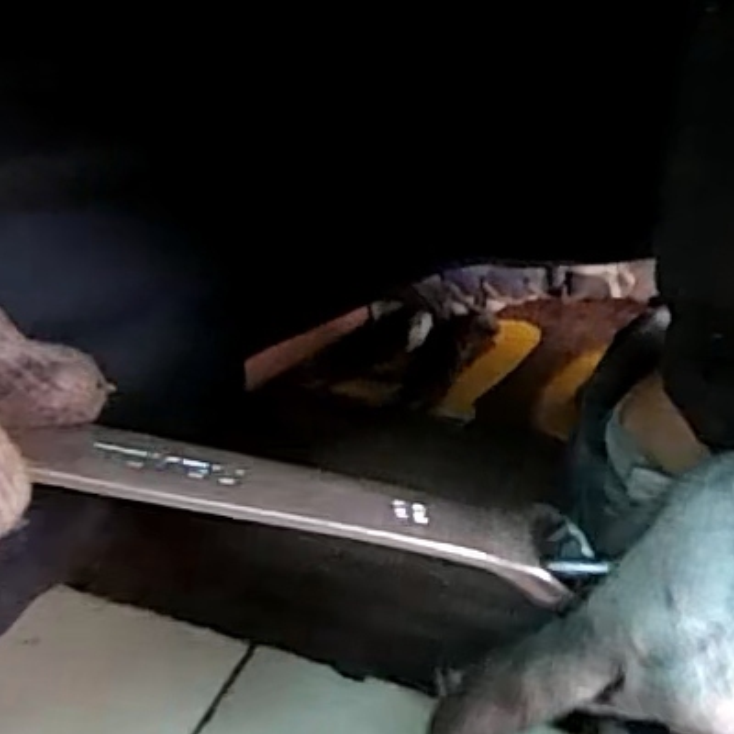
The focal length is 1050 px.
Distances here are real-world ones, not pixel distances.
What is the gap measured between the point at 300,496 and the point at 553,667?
3.44 inches

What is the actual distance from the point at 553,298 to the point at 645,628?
0.890ft

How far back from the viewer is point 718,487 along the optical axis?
0.272m

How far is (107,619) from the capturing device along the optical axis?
0.442m

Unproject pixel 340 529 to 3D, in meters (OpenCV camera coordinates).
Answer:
(-0.007, 0.041, 0.261)

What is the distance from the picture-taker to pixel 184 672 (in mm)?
421

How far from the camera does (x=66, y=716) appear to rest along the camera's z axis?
414 millimetres

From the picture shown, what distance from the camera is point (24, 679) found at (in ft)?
1.395

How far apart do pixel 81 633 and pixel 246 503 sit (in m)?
0.220

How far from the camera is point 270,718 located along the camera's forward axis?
404 mm

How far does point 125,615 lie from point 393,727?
0.126 metres

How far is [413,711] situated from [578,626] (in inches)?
5.65

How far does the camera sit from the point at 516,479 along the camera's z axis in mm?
519

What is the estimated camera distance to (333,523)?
261 millimetres

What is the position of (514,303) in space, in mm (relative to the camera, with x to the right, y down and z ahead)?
(74, -31, 527)

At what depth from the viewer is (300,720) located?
40.2cm

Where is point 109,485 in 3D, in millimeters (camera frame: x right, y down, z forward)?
(-59, 28, 241)
